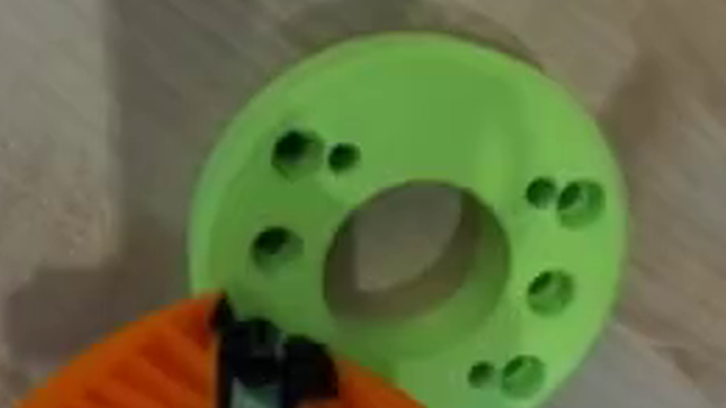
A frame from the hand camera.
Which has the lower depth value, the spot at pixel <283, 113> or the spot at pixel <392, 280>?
In the depth comparison of the spot at pixel <283, 113> and the spot at pixel <392, 280>, the closer one is the spot at pixel <283, 113>.
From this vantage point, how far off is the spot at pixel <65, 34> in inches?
The spot at pixel <65, 34> appears at a camera distance of 8 inches.
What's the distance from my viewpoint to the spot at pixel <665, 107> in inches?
The z-distance from the camera to the spot at pixel <665, 107> is 9 inches.
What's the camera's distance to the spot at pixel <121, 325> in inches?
The spot at pixel <121, 325> appears at a camera distance of 8 inches.
